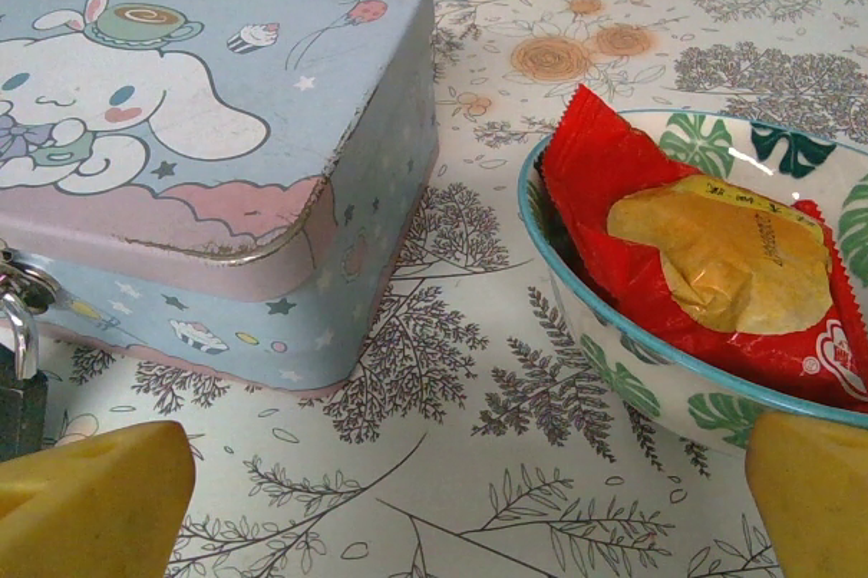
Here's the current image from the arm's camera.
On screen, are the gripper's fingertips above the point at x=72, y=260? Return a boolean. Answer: false
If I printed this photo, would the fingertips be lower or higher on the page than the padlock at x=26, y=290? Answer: lower
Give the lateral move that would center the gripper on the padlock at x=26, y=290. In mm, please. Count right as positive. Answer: -118
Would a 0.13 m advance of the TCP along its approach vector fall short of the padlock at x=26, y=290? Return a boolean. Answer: false
